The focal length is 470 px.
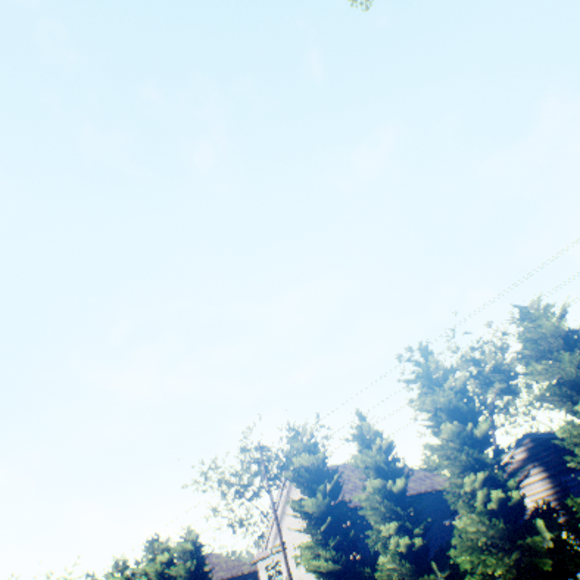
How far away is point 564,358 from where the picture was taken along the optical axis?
57.9ft

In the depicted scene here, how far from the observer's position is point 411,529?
2296 centimetres

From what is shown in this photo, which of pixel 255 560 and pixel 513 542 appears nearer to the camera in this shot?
pixel 513 542

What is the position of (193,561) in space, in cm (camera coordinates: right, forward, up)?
(-778, 3880, -2239)

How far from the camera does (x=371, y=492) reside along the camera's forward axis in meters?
23.4

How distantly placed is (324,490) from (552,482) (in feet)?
39.8

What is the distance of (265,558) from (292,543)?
12.5m

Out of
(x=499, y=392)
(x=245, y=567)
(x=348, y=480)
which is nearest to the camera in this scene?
(x=348, y=480)

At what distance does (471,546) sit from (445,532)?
20000 millimetres

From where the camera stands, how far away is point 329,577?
25.8 metres

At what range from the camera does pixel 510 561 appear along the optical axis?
58.3 ft

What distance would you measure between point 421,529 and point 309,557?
22.0 ft

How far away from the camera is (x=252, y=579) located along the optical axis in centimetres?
7574

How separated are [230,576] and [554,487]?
63.5 meters

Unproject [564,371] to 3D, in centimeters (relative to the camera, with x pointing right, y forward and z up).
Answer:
(1038, 1742, -315)

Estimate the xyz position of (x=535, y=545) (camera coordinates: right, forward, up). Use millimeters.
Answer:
(9354, 17601, -9771)

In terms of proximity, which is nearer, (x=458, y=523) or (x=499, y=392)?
(x=458, y=523)

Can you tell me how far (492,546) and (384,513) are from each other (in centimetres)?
535

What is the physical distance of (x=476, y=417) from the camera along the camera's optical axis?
830 inches

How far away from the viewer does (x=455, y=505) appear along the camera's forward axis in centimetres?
1926

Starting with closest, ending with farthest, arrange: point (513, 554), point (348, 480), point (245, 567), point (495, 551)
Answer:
point (513, 554) → point (495, 551) → point (348, 480) → point (245, 567)

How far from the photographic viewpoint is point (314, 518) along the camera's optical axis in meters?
27.5
